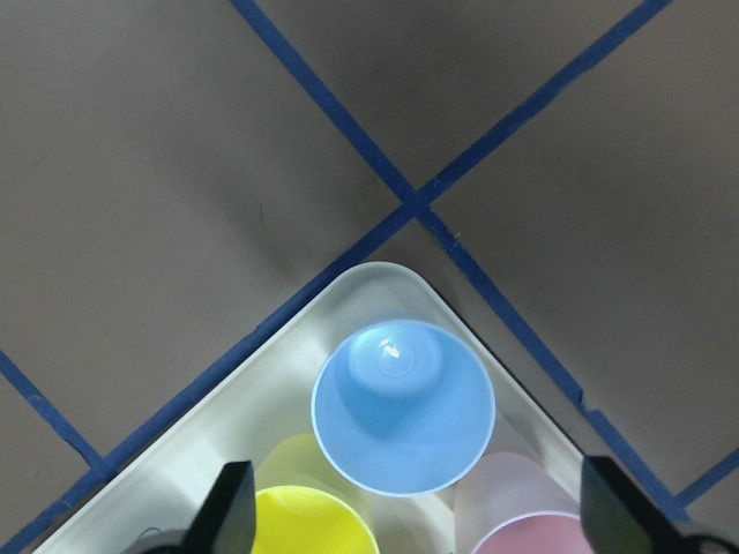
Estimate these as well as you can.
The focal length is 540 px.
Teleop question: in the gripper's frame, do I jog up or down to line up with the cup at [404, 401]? down
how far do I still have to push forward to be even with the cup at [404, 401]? 5.3 inches
